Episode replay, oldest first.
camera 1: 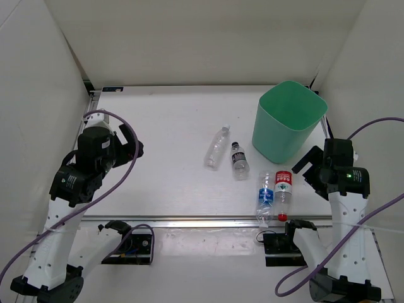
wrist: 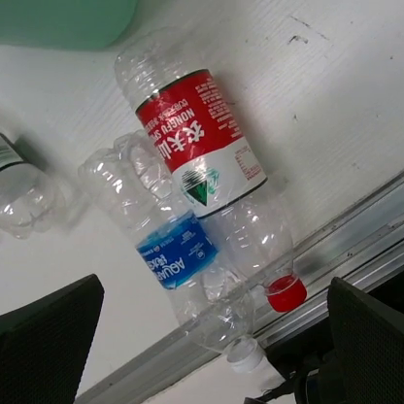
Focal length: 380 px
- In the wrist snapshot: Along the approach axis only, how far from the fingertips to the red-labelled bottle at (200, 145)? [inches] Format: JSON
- {"estimate_in": 5.2}
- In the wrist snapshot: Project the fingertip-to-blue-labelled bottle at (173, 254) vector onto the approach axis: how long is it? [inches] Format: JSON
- {"estimate_in": 3.9}
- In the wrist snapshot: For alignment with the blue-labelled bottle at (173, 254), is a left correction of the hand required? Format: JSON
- {"estimate": true}
